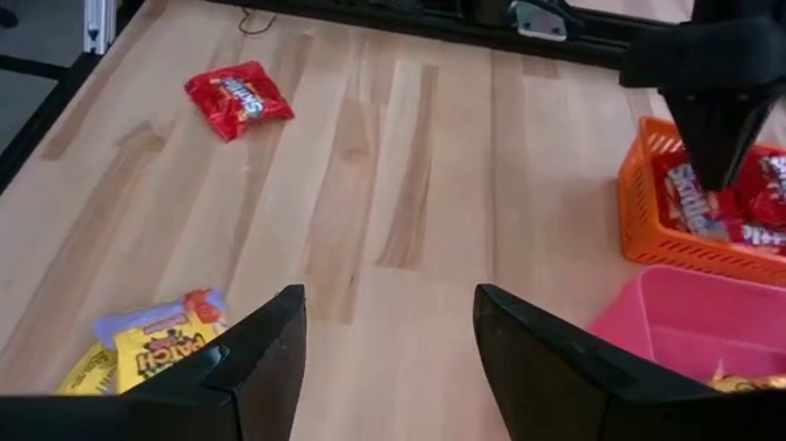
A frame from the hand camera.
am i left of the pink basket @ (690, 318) yes
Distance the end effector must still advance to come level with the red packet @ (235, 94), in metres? 0.297
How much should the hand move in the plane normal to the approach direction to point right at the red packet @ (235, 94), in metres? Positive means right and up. (-0.121, 0.039)
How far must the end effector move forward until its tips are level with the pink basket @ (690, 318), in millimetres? 157
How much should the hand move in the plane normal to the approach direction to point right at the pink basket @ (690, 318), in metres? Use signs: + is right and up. (0.215, -0.101)
